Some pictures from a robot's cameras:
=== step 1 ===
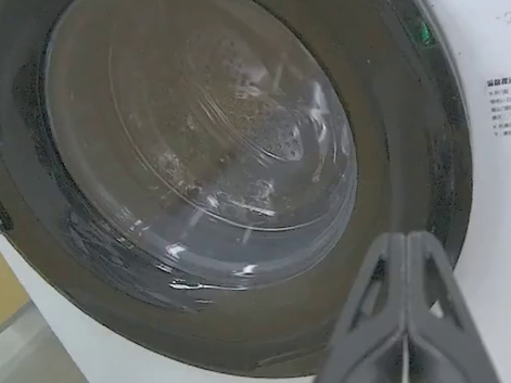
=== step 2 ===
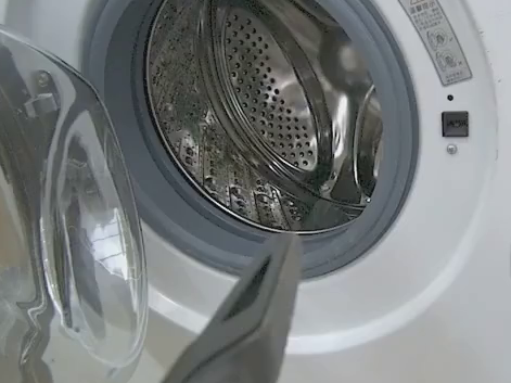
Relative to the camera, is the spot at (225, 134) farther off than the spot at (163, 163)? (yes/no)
Yes
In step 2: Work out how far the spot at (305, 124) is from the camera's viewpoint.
90.4 cm
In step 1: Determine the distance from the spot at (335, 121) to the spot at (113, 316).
32.7 cm
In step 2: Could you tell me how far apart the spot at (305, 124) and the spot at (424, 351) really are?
49.0 cm
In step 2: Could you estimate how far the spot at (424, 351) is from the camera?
50.3 cm
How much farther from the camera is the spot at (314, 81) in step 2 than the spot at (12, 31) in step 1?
35.2 cm
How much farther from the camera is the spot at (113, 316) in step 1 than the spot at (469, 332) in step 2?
14.9 cm
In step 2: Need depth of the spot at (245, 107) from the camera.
94.6 cm
